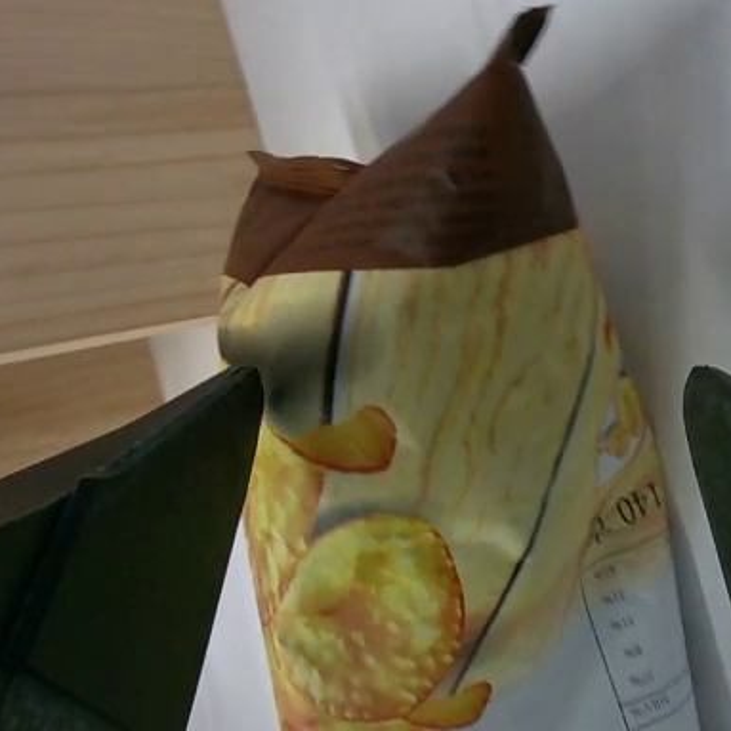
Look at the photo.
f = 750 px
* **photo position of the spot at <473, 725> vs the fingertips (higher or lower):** lower
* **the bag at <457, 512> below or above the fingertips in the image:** below
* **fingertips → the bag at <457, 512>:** 1.0 in
